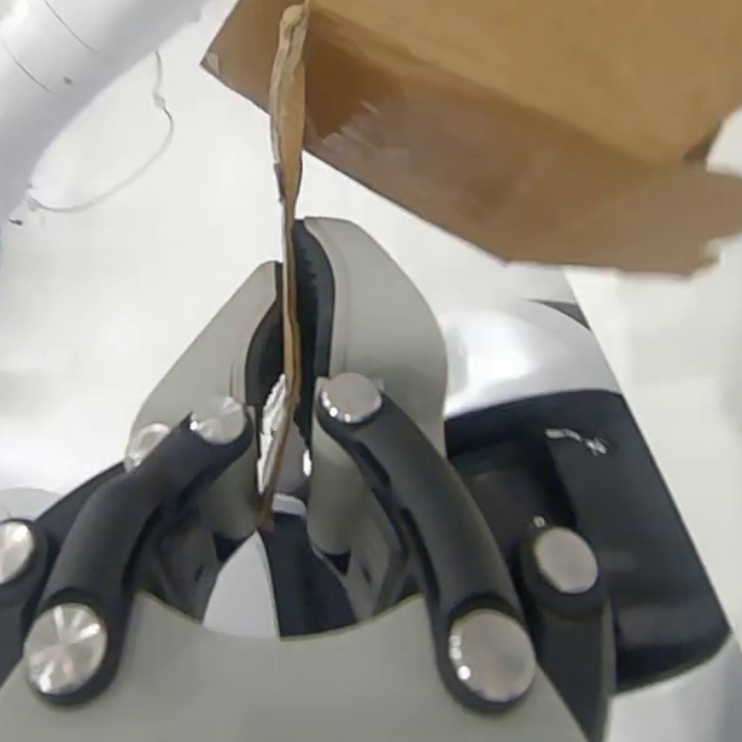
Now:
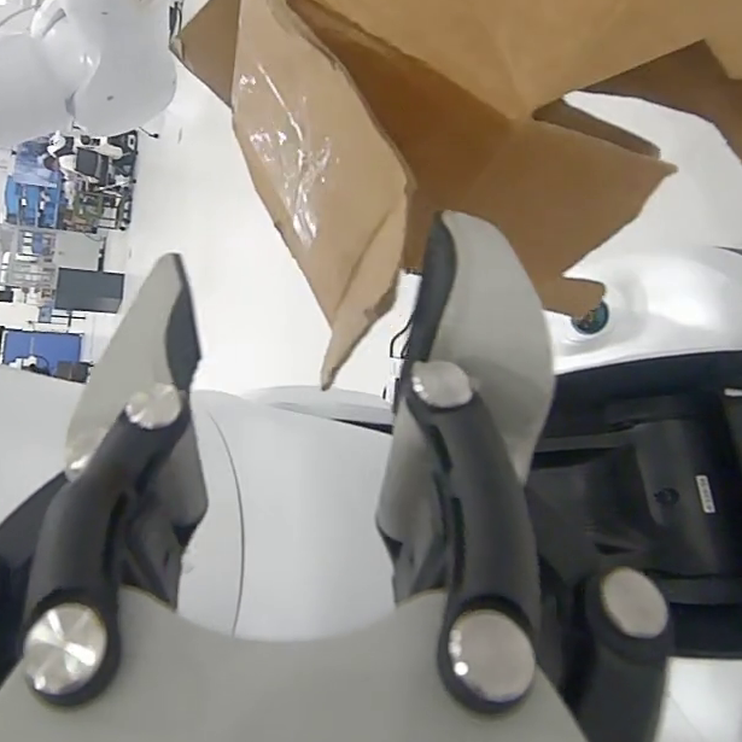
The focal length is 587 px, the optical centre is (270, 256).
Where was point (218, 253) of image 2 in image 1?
[94, 349]
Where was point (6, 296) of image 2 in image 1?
out of view
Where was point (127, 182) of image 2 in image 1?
out of view
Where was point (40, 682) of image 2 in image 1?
on the gripper
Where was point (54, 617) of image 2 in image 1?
on the gripper
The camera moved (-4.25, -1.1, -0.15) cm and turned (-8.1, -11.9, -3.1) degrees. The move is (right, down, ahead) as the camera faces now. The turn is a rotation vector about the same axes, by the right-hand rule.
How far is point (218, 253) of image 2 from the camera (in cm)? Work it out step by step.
In image 1: (94, 349)
Lens distortion: small
Without the rotation = (94, 349) rotated by (8.1, 11.9, 3.1) degrees = (220, 257)
Parallax in y = 257 − 253 = 4 px, too small to triangulate
Depth by eye ≈ 325.5 cm
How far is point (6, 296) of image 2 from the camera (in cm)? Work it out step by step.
In image 1: out of view, so can't triangulate
Depth by eye ≈ 544.0 cm
